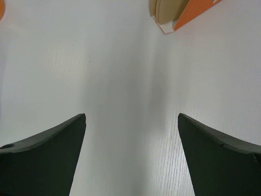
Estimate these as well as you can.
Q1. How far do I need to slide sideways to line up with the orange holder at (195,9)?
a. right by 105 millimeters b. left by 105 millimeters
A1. a

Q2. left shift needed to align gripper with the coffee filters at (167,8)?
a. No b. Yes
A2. a

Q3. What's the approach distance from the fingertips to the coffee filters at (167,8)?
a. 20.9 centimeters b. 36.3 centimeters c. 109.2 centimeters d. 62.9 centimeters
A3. a

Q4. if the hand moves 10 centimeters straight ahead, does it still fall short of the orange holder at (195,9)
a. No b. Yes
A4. b

